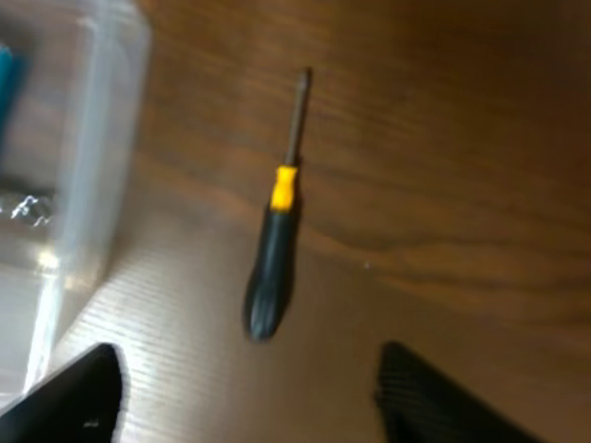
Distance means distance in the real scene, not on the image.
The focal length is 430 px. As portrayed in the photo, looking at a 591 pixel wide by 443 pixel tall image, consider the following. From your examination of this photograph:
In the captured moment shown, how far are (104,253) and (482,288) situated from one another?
0.738 feet

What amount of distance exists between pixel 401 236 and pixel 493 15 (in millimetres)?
127

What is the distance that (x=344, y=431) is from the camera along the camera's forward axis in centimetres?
28.0

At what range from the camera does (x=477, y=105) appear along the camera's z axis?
0.819 ft

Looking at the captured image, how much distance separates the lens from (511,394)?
0.934 feet

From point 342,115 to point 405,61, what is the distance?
4.3cm

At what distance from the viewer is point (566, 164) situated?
260mm

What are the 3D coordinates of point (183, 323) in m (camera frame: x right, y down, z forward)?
(-0.069, 0.063, 0.257)

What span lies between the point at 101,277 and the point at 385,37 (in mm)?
211

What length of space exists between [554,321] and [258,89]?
223 mm

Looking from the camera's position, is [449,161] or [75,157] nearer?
[75,157]

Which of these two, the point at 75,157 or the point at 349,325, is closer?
the point at 75,157

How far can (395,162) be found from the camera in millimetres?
251

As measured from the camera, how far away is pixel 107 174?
0.24 m

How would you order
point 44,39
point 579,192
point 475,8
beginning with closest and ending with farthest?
point 44,39 < point 475,8 < point 579,192

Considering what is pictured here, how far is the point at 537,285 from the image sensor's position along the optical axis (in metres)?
0.27

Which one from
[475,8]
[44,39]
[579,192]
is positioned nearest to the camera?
[44,39]

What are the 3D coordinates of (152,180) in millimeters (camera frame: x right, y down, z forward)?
(-82, -24, 239)

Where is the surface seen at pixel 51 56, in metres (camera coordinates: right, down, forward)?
(-0.134, -0.091, 0.221)

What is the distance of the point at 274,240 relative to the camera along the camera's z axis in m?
0.24

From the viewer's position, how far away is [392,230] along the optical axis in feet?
0.85

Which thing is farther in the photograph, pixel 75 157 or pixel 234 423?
pixel 234 423

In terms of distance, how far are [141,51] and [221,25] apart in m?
0.05
